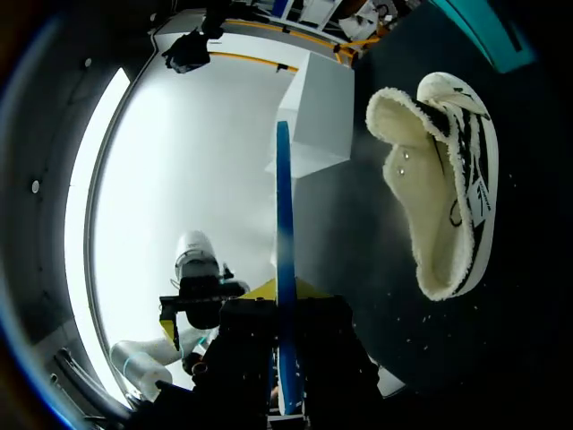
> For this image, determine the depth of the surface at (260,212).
Approximately 1621 mm
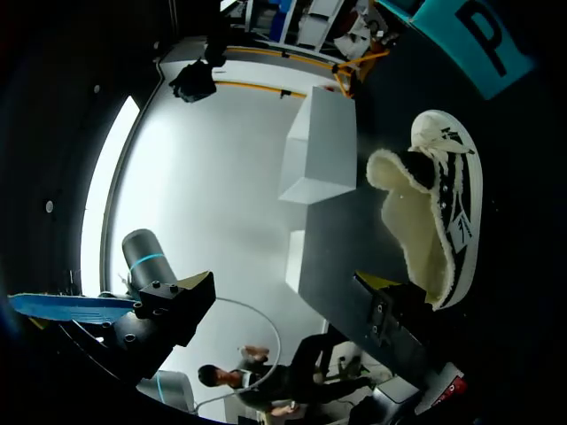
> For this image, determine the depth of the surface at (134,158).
Approximately 1471 mm
